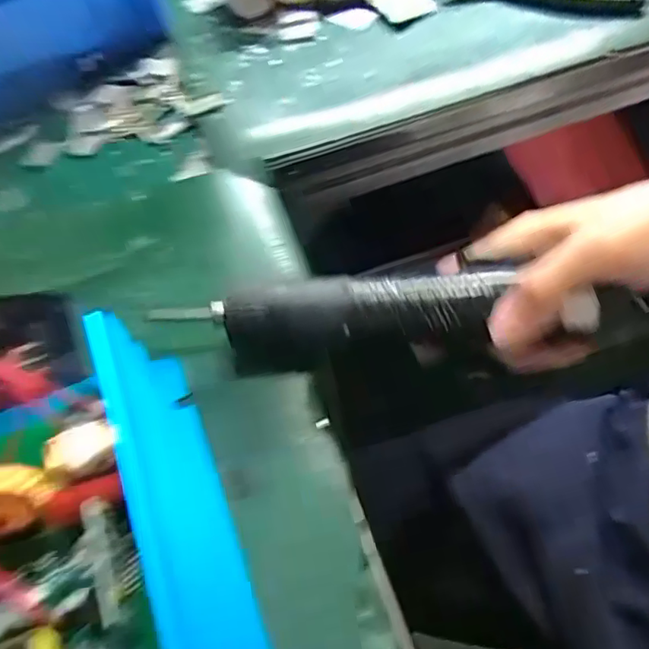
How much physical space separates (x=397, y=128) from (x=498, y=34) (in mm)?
111

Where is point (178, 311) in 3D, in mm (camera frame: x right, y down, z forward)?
(-73, -6, 287)

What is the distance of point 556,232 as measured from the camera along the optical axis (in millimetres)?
282

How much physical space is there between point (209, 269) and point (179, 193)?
0.191 ft

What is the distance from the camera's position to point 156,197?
35.8cm

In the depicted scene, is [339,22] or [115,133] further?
[339,22]

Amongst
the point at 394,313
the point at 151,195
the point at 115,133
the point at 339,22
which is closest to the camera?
the point at 394,313

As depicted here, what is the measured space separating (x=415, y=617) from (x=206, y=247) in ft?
0.969

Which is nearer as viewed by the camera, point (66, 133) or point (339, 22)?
point (66, 133)

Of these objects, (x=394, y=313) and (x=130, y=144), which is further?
(x=130, y=144)

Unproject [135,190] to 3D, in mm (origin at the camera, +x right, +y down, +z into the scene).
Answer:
(-122, -86, 366)

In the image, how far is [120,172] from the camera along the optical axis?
0.378 m

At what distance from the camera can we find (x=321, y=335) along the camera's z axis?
28.1cm

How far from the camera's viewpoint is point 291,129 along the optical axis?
400mm

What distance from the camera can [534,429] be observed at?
1.334ft

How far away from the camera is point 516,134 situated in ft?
1.412

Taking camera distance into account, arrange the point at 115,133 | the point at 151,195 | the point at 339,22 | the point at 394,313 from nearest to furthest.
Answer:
the point at 394,313
the point at 151,195
the point at 115,133
the point at 339,22

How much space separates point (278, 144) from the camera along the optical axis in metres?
0.399

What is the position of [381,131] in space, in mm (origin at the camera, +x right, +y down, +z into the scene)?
(38, -129, 380)

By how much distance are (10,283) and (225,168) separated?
0.146m

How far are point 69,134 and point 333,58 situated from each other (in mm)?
197

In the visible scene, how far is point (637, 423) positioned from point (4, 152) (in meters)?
0.467

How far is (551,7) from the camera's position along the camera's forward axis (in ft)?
1.359
